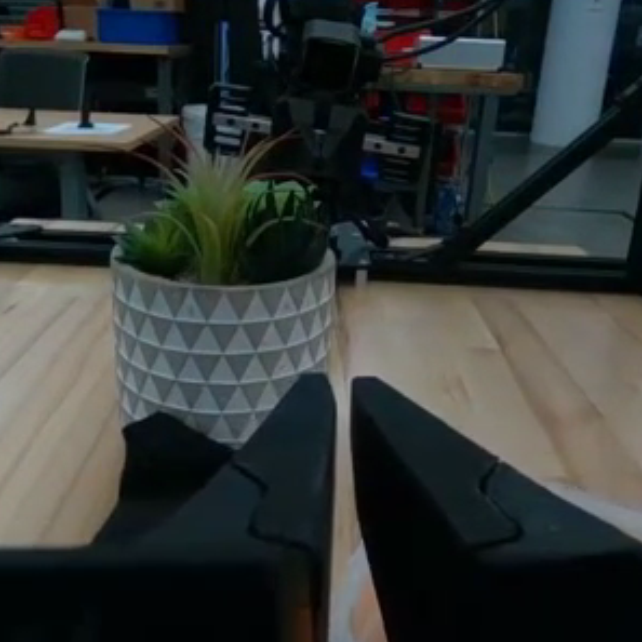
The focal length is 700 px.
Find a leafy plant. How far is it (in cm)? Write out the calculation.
Position in the image: (234, 232)
Edge pixels: (219, 283), (229, 158)
Apparent size = sqrt((229 - 219)^2 + (283 - 158)^2) = 125 px
Real size: about 6.8 cm
Distance = focal length * real size / apparent size = 700 * 6.8 / 125 = 38.1 cm
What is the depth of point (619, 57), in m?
5.451
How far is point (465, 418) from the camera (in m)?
0.507
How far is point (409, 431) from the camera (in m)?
0.084
